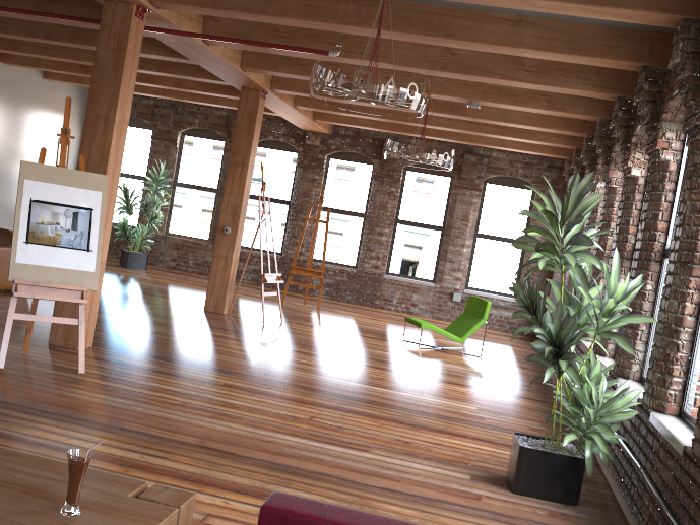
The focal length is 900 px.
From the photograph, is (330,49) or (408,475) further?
(330,49)

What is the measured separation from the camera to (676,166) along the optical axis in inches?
274

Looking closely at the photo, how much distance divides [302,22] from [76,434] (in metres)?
4.01

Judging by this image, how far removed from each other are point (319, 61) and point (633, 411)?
9.79 ft

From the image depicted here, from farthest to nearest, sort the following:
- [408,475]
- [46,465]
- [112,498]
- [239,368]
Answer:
[239,368]
[408,475]
[46,465]
[112,498]

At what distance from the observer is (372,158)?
1670 cm

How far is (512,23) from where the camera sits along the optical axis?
7.24 metres

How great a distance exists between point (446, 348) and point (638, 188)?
4900mm

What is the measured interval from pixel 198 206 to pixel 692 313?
13.0 m

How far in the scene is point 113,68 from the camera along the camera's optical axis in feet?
25.5

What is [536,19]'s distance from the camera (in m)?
7.21

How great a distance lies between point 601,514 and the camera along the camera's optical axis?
5.67 meters

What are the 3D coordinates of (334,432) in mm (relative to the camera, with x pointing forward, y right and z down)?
(6560, -113, 1232)

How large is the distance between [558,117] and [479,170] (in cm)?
493

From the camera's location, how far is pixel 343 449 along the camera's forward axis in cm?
611

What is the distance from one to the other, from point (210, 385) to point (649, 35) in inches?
176

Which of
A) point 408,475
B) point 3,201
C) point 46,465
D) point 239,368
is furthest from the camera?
point 3,201

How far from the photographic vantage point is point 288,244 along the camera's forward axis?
17.0 m

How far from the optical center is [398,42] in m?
8.85

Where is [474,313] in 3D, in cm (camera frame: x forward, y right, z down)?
(1266, 174, 71)

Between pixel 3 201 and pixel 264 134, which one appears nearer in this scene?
pixel 3 201

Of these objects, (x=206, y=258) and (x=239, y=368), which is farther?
(x=206, y=258)

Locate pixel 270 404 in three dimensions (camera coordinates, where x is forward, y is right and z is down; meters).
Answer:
(7.09, -0.63, 1.12)
